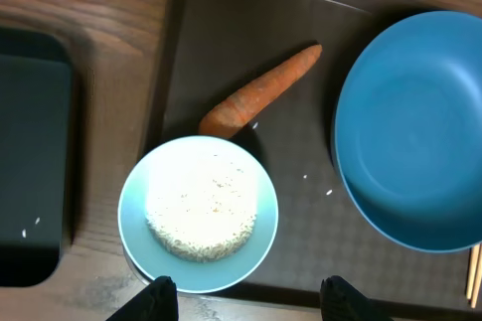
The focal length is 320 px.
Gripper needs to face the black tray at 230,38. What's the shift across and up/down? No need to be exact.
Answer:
Left 0.01 m, then up 0.06 m.
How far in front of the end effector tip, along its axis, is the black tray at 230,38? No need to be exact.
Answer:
About 0.24 m.
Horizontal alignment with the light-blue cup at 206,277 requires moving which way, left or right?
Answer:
Left.
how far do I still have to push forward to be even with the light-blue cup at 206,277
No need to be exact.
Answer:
About 0.13 m.
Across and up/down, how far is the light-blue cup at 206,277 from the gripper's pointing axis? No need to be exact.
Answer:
Left 0.03 m, then down 0.11 m.
